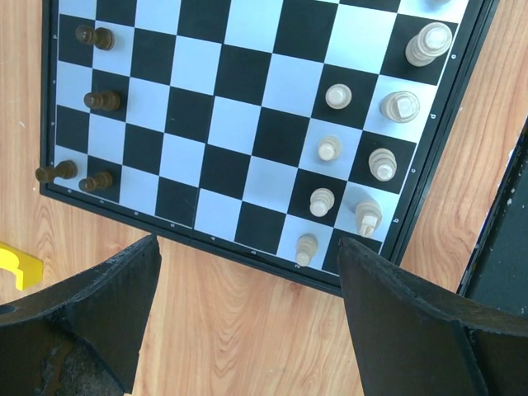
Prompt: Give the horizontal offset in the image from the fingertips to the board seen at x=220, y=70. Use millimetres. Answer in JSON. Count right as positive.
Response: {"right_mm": -22}

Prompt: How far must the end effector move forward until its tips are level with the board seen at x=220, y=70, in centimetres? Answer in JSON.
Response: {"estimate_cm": 15.0}

